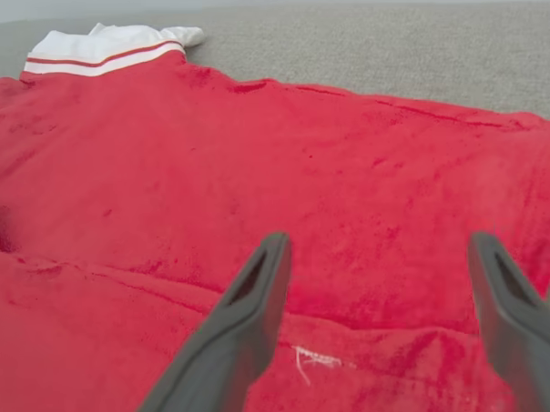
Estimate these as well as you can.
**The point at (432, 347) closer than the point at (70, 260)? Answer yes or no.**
Yes.

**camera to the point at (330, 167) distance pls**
24.5cm.

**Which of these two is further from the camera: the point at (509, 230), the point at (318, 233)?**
The point at (318, 233).

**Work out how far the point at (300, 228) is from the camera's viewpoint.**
22.5cm.

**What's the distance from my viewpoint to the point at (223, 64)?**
36.1cm.

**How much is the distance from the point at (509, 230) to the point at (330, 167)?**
10.4cm.

